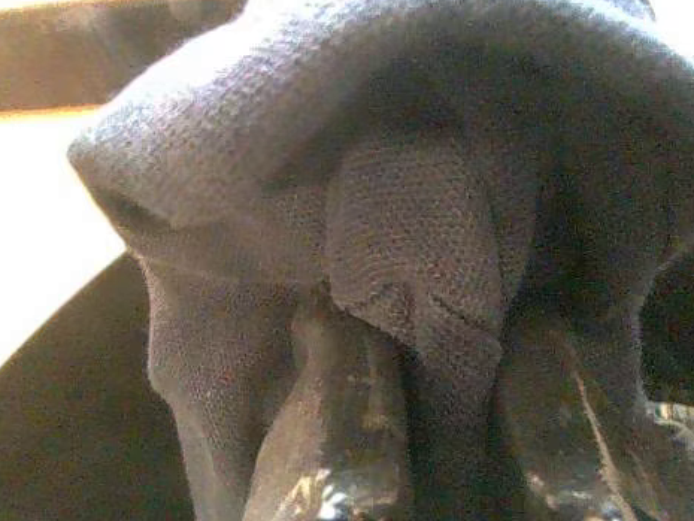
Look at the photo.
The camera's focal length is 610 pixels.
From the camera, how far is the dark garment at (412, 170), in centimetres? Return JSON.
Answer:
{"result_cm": 6.5}
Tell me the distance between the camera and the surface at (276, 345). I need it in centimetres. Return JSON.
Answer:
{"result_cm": 9.4}
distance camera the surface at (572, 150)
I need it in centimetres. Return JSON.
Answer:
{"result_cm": 6.9}
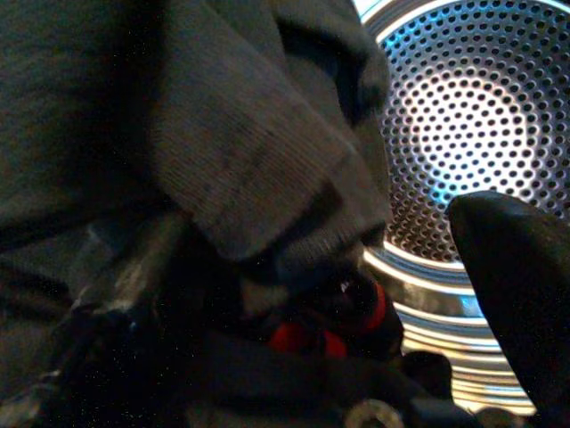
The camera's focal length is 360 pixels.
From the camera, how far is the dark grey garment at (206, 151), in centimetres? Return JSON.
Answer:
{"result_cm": 7.3}
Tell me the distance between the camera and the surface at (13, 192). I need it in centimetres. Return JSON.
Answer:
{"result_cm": 6.1}
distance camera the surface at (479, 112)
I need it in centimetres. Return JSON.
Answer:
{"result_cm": 42.8}
